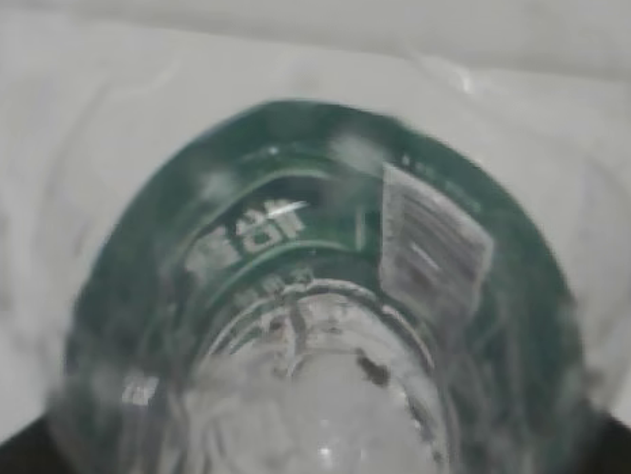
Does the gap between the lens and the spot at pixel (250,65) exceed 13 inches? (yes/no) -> Yes.
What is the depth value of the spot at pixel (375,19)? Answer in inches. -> 19.3 inches.
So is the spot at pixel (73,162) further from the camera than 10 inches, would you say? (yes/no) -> Yes.
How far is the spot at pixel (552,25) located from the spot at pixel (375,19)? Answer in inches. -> 5.0 inches.
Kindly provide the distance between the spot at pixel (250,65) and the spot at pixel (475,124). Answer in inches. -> 6.8 inches.
